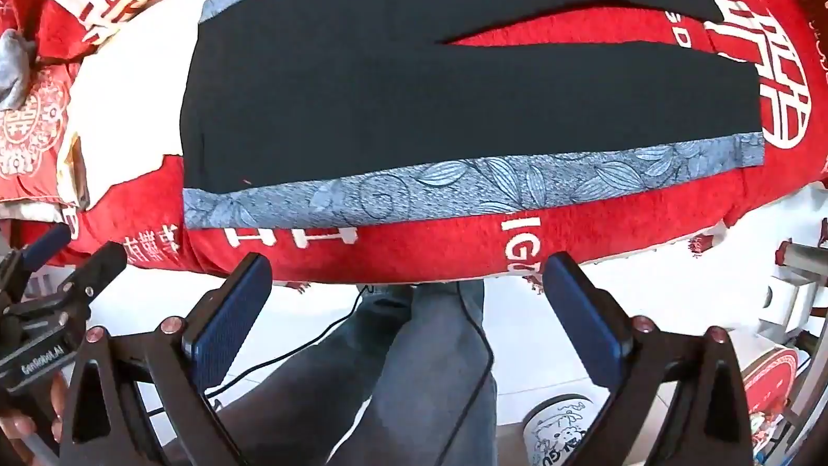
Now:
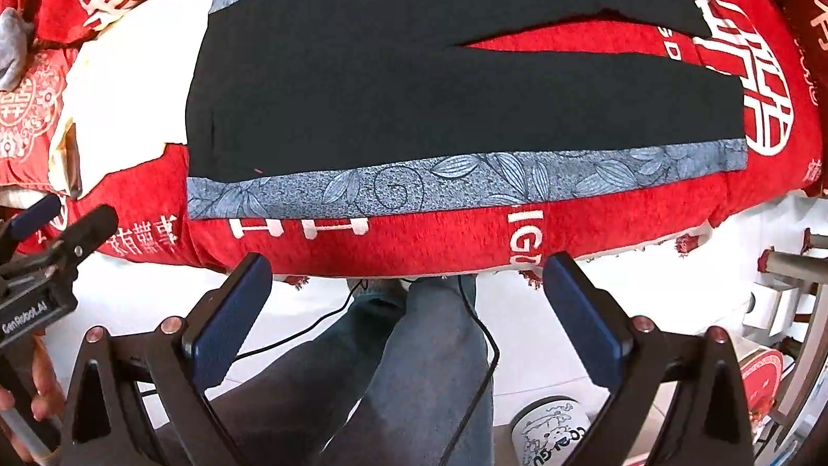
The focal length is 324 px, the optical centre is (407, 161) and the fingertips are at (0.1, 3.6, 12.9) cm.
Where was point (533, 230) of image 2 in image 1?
[530, 238]
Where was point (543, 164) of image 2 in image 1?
[538, 168]
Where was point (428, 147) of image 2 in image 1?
[414, 153]
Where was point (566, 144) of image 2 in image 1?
[564, 144]
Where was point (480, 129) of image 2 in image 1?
[471, 131]
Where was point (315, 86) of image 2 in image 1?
[300, 93]
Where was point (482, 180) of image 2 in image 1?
[471, 187]
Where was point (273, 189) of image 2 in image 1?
[261, 200]
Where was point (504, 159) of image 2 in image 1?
[495, 164]
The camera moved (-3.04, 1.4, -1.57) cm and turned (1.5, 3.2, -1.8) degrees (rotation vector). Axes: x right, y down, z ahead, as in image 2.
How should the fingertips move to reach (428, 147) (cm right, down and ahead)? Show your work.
Match in image 1: (414, 153)
Lens distortion: small
Corrected for the turn = (414, 153) rotated by (-1.5, -3.2, 1.8) degrees = (396, 161)
Parallax in x = 396 - 428 = -32 px
Pixels from centre = 396 - 407 = -11 px
Depth = (focal length * move right - pixels from centre * move ahead) / parallax = (324 * (-3.04) - (-11) * (-1.57)) / (-32) = (-984.96 - 17.27) / (-32) = -1002.23 / (-32) = 31.3 cm
Right of the camera = (x - centre x) * depth / focal length = (428 - 407) * 31.3 / 324 = 2.0 cm
Down from the camera = (y - centre y) * depth / focal length = (147 - 161) * 31.3 / 324 = -1.4 cm
From the fingertips = (right, down, depth) - fingertips = (2.0, -1.4, 31.3) - (0.1, 3.6, 12.9) = (1.9, -5.0, 18.4) cm
Between the fingers? no
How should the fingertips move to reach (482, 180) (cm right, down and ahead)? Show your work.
Match in image 1: (471, 187)
Lens distortion: small
Corrected for the turn = (471, 187) rotated by (-1.5, -3.2, 1.8) degrees = (452, 197)
Parallax in x = 452 - 482 = -30 px
Pixels from centre = 452 - 407 = 45 px
Depth = (focal length * move right - pixels from centre * move ahead) / parallax = (324 * (-3.04) - 45 * (-1.57)) / (-30) = (-984.96 - (-70.65)) / (-30) = -914.31 / (-30) = 30.5 cm
Right of the camera = (x - centre x) * depth / focal length = (482 - 407) * 30.5 / 324 = 7.1 cm
Down from the camera = (y - centre y) * depth / focal length = (180 - 161) * 30.5 / 324 = 1.8 cm
From the fingertips = (right, down, depth) - fingertips = (7.1, 1.8, 30.5) - (0.1, 3.6, 12.9) = (7.0, -1.8, 17.6) cm
Between the fingers? no
